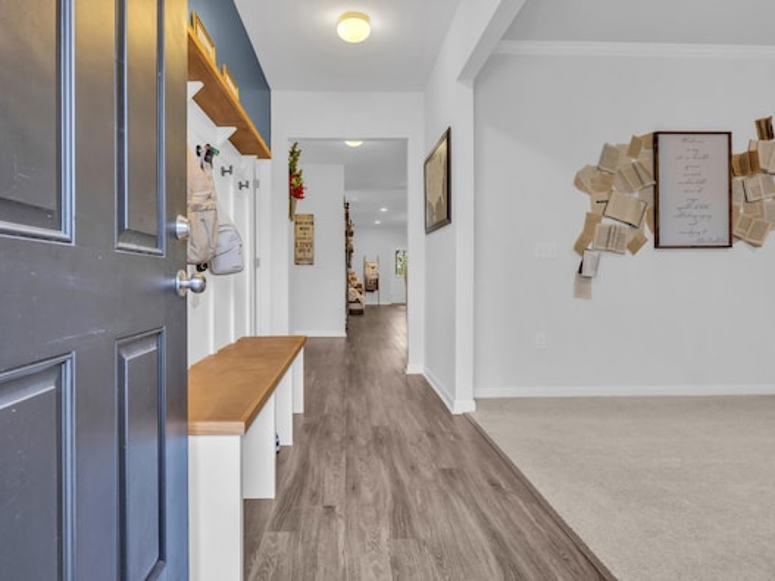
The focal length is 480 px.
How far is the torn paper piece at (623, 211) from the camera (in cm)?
331.2
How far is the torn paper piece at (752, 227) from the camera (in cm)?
337.7
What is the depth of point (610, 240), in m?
3.320
